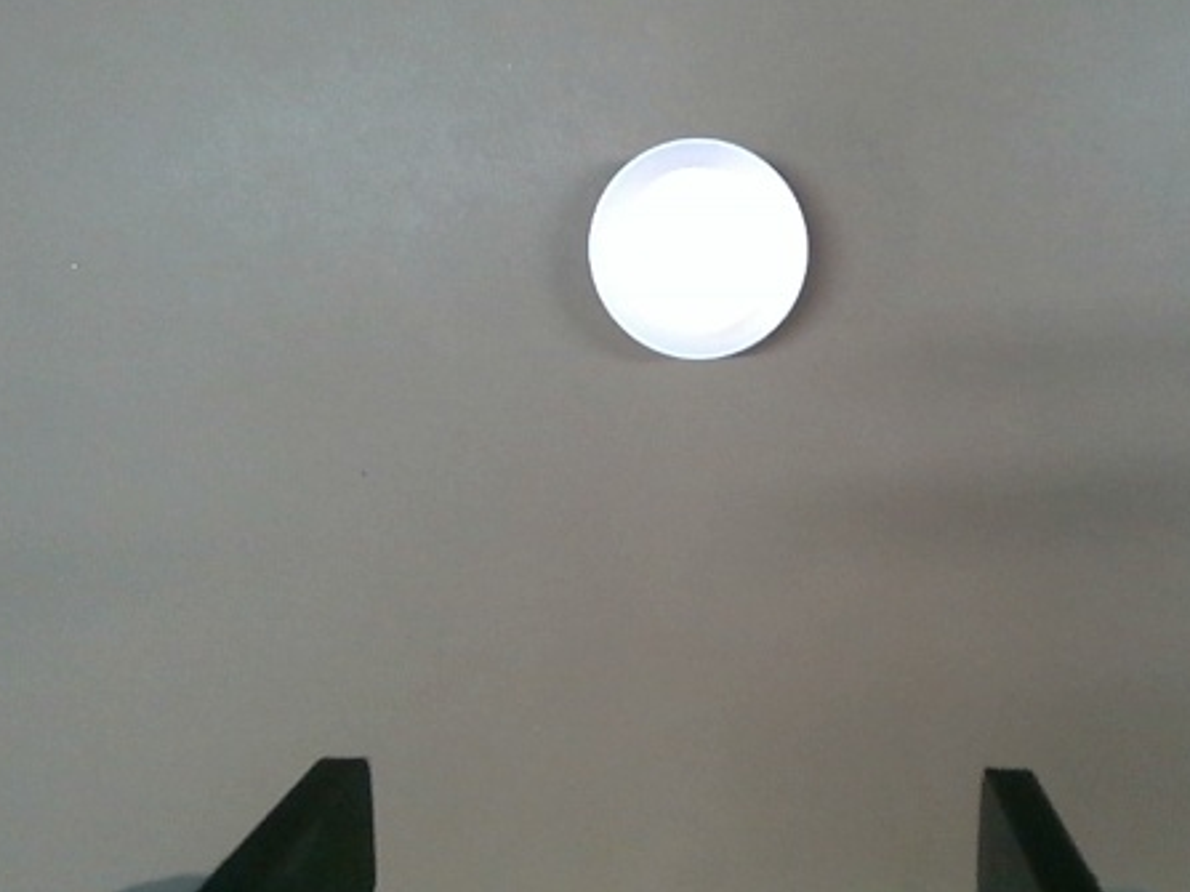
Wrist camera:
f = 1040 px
The plain white round plastic bowl located at (696, 240) is at a depth of 59.6 centimeters.
For the plain white round plastic bowl located at (696, 240), the width is 12.4 centimeters.
